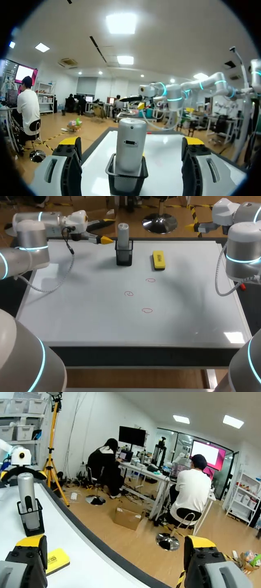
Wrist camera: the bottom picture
| estimated depth of the eraser near (55,560) | 9 inches. |
| pixel (167,549) compared to pixel (209,467), nearer | Pixel (167,549). |
| pixel (197,540) depth value | 3 inches. |
| pixel (94,546) distance from viewpoint | 13 inches. |
